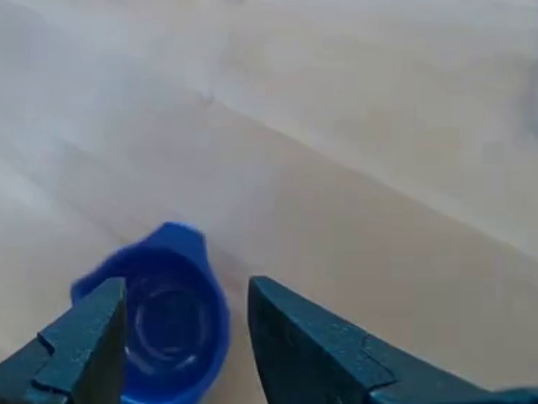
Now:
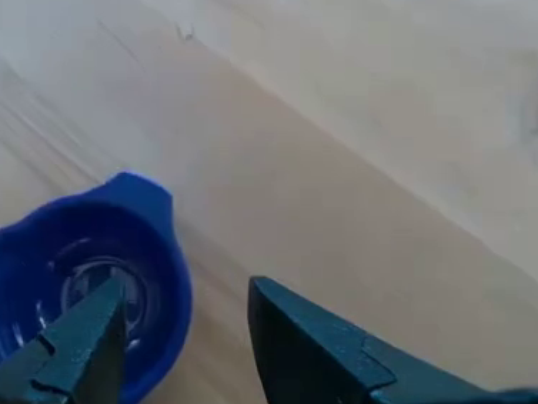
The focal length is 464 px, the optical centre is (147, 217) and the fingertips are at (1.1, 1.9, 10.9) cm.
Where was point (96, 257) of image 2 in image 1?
[157, 290]
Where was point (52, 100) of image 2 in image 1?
[110, 170]
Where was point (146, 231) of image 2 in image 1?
[189, 266]
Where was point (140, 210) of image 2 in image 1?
[181, 251]
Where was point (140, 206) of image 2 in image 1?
[181, 247]
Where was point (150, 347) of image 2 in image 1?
[203, 362]
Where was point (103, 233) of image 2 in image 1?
[159, 270]
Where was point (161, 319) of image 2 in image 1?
[209, 336]
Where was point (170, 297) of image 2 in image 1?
[214, 317]
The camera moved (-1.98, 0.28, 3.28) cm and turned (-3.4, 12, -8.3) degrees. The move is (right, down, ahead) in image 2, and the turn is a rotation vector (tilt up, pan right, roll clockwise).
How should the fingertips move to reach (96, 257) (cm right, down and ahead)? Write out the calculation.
In image 1: (157, 290)
Lens distortion: small
Without the rotation = (157, 290) rotated by (3.4, -12, 8.3) degrees = (51, 257)
Disparity in x = 51 - 96 = -45 px
Pixels from centre = 51 - 147 = -96 px
Depth = (focal length * move right - pixels from centre * move ahead) / disparity = (464 * (-1.98) - (-96) * 3.28) / (-45) = (-918.72 - (-314.88)) / (-45) = -603.84 / (-45) = 13.4 cm
Right of the camera = (x - centre x) * depth / focal length = (96 - 147) * 13.4 / 464 = -1.5 cm
Down from the camera = (y - centre y) * depth / focal length = (257 - 217) * 13.4 / 464 = 1.2 cm
Offset = (right, down, depth) - fingertips = (-1.5, 1.2, 13.4) - (1.1, 1.9, 10.9) = (-2.6, -0.7, 2.5) cm
Between the fingers? no
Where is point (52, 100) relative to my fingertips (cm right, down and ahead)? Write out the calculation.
In image 1: (110, 170)
Lens distortion: small
Without the rotation = (110, 170) rotated by (3.4, -12, 8.3) degrees = (18, 127)
Disparity in x = 18 - 52 = -34 px
Pixels from centre = 18 - 147 = -129 px
Depth = (focal length * move right - pixels from centre * move ahead) / disparity = (464 * (-1.98) - (-129) * 3.28) / (-34) = (-918.72 - (-423.12)) / (-34) = -495.6 / (-34) = 14.6 cm
Right of the camera = (x - centre x) * depth / focal length = (52 - 147) * 14.6 / 464 = -3.0 cm
Down from the camera = (y - centre y) * depth / focal length = (100 - 217) * 14.6 / 464 = -3.7 cm
Offset = (right, down, depth) - fingertips = (-3.0, -3.7, 14.6) - (1.1, 1.9, 10.9) = (-4.1, -5.6, 3.7) cm
Between the fingers? no
